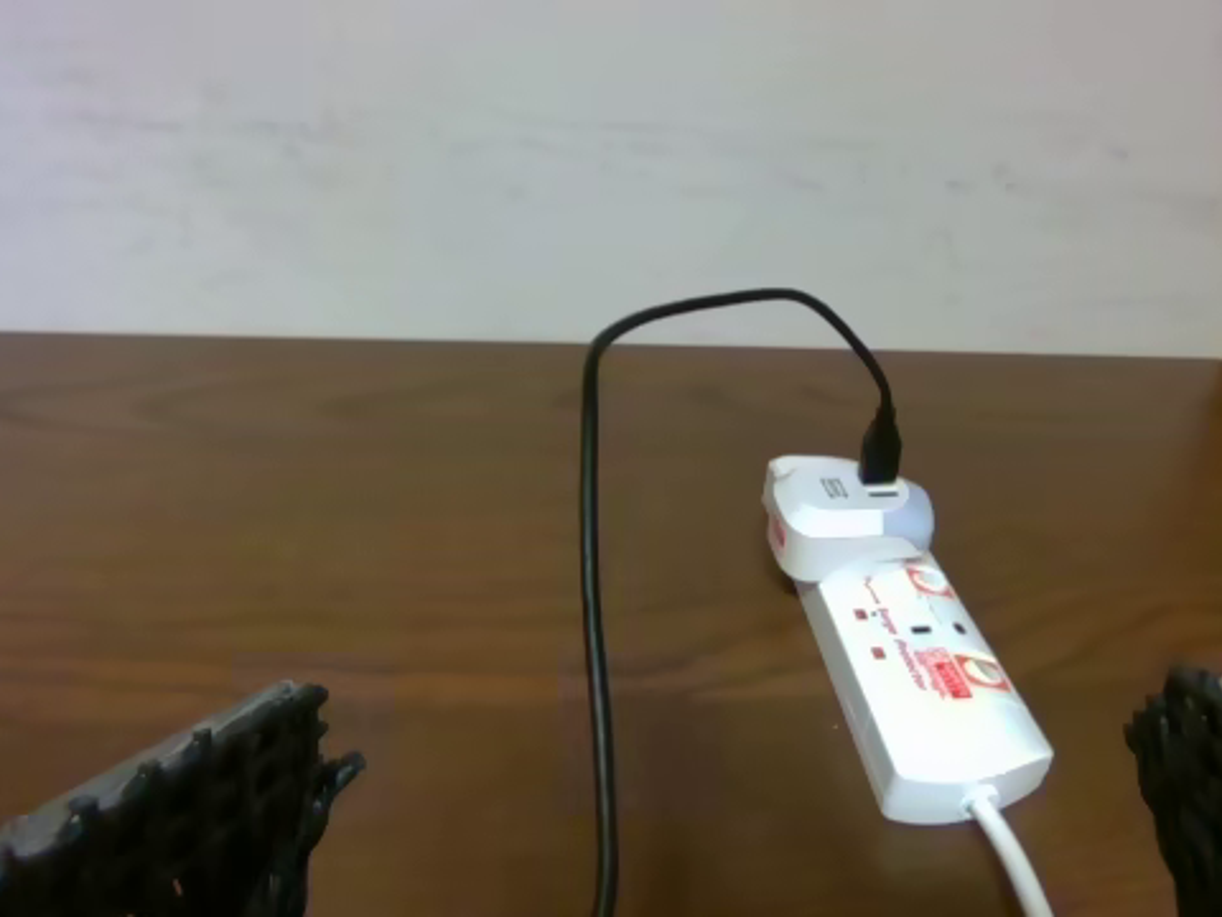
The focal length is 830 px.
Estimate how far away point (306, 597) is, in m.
0.36
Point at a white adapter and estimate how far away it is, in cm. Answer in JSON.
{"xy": [955, 750], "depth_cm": 28.0}
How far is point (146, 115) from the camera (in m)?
0.51
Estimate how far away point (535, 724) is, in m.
0.31
